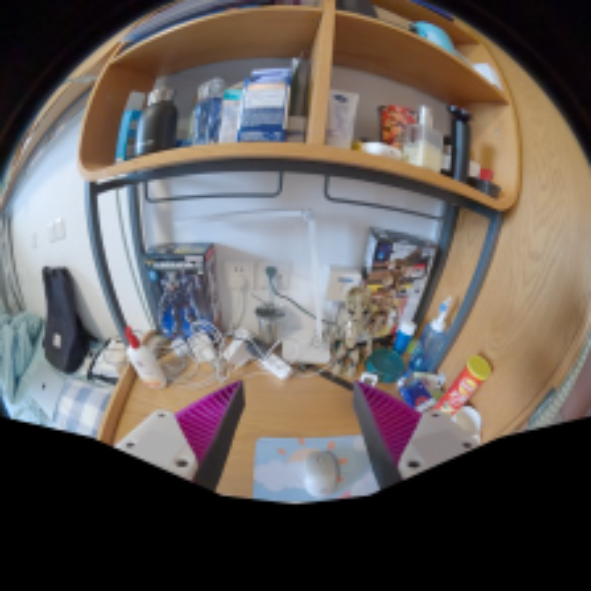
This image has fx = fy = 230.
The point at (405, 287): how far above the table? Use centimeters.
23.4

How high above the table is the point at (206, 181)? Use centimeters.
47.3

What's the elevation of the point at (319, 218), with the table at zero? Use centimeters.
38.0

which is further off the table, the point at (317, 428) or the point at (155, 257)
point at (155, 257)

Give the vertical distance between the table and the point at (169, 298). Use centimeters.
17.0

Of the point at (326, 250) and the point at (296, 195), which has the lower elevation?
point at (326, 250)

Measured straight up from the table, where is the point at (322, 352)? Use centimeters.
2.0

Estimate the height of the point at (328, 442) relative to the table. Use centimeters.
0.0

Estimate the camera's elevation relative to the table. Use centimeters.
51.6

